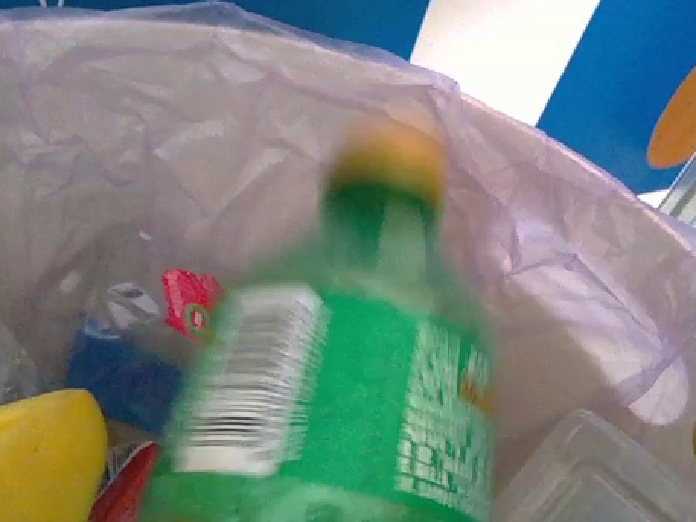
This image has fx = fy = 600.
offset from gripper axis to the bin at pixel (128, 107): Left by 0.089 meters, then up by 0.013 meters
